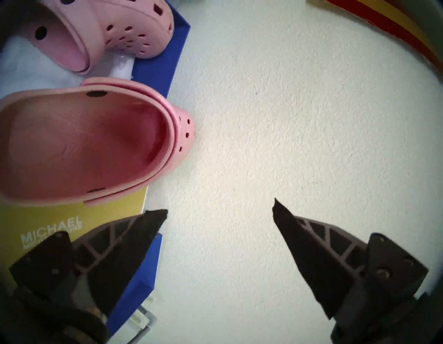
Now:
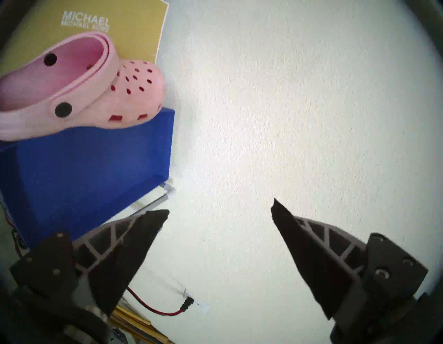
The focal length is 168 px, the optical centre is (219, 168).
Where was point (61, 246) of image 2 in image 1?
on the gripper
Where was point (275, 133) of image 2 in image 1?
[258, 299]
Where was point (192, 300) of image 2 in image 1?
out of view
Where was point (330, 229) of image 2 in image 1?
on the gripper
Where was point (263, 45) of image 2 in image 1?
[256, 222]
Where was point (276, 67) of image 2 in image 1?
[266, 247]
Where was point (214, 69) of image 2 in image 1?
[203, 226]
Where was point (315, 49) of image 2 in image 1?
hidden
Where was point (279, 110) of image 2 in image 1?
[265, 283]
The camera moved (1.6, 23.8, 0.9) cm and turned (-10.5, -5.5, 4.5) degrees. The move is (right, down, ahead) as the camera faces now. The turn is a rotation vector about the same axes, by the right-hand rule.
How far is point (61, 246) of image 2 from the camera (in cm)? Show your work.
Same point in image 1: it moves with the camera, so can't triangulate
Depth ≈ 5.2 cm
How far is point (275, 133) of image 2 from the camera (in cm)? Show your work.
Same point in image 1: (258, 299)
Lens distortion: too large to triangulate
Depth ≈ 29.5 cm
